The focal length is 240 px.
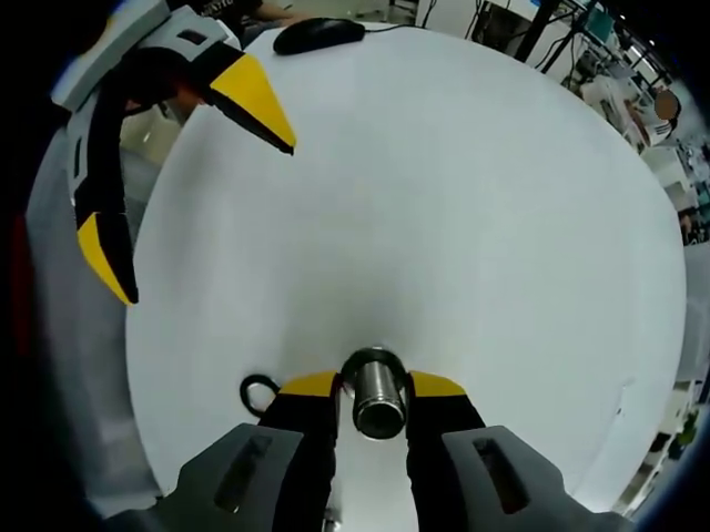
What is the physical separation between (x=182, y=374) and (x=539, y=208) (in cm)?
31.6

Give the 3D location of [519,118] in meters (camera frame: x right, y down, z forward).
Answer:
(0.159, -0.157, 0.163)

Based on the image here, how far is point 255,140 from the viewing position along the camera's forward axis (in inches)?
6.16

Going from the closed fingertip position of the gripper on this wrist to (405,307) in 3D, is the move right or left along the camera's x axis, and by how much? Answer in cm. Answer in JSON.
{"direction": "right", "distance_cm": 2.1}

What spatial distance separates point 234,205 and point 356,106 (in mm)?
125

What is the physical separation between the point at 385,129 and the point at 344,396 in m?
0.190

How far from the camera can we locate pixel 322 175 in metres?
0.151

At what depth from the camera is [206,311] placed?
5.43 inches

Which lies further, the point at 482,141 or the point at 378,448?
the point at 482,141

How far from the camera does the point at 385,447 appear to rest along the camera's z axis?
12.6 centimetres

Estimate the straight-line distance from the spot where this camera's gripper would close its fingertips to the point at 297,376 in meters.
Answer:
0.046

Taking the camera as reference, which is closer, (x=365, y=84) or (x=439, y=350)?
(x=439, y=350)

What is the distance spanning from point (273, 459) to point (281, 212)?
0.461 ft

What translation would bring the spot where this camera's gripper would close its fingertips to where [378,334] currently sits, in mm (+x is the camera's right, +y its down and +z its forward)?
(5, -24, 11)

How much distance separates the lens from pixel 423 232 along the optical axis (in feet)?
0.476

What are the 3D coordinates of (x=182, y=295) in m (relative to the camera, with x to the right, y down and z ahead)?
(-0.138, 0.018, 0.140)

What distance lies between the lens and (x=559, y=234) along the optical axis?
0.146 metres

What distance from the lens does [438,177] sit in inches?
5.93

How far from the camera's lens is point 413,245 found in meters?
0.144

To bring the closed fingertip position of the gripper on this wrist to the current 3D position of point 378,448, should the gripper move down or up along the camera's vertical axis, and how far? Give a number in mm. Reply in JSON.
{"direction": "down", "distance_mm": 58}

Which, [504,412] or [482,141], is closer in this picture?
[504,412]

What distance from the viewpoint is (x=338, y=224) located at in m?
0.146

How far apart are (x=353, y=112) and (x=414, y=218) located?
0.104m

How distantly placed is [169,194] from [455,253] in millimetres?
244

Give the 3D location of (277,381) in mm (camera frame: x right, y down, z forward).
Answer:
(-55, 71, 132)
